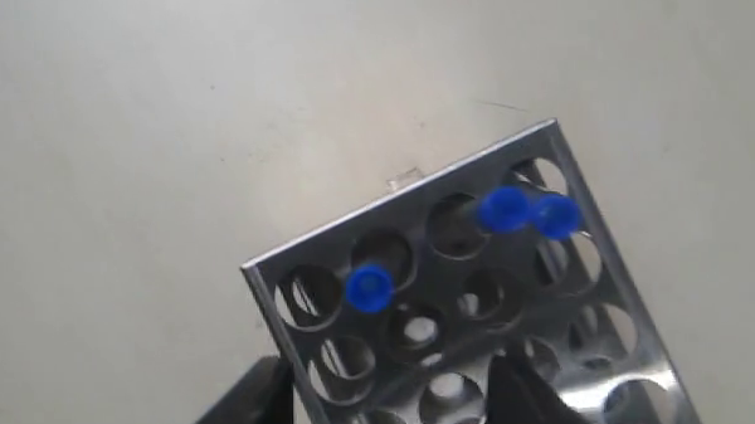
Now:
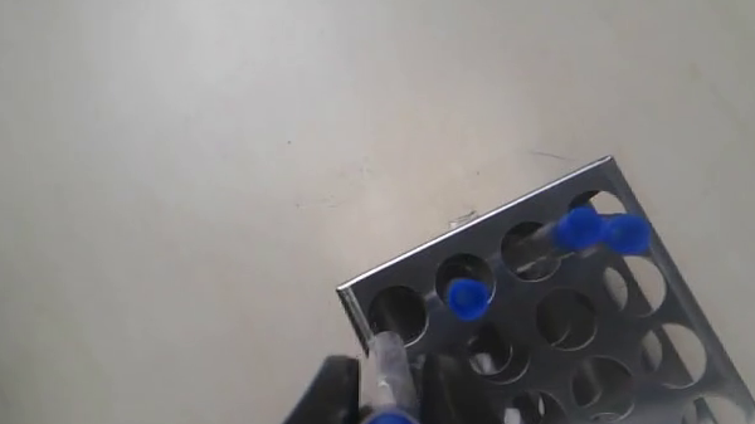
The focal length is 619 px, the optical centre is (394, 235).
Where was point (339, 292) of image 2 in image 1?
[243, 271]
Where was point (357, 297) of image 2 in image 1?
[264, 276]
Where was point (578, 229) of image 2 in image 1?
[501, 211]
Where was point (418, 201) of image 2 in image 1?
[355, 156]
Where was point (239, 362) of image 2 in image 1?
[161, 329]
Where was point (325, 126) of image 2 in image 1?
[253, 69]
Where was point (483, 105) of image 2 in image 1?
[429, 48]
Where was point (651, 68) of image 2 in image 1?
[614, 9]
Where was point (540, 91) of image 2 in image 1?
[492, 33]
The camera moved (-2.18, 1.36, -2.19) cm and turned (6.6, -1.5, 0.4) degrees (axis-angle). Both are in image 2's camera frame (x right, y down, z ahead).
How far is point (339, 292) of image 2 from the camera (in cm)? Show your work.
Match in image 1: (243, 271)
Lens distortion: small
With the camera's turn undone = (243, 271) rotated by (-6.6, 1.5, -0.4) degrees = (259, 344)
Disparity in x = 259 − 339 = -80 px
Pixels from centre = 259 − 394 = -135 px
Depth = (focal length × move right − pixels from centre × move ahead) / disparity = (619 × (-2.18) − (-135) × (-2.19)) / (-80) = (-1349.42 − 295.65) / (-80) = -1645.07 / (-80) = 20.6 cm
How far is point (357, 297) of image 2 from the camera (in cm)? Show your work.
Match in image 1: (264, 276)
Lens distortion: small
With the camera's turn undone = (264, 276) rotated by (-6.6, 1.5, -0.4) degrees = (280, 349)
Disparity in x = 280 − 357 = -77 px
Pixels from centre = 280 − 394 = -114 px
Depth = (focal length × move right − pixels from centre × move ahead) / disparity = (619 × (-2.18) − (-114) × (-2.19)) / (-77) = (-1349.42 − 249.66) / (-77) = -1599.08 / (-77) = 20.8 cm
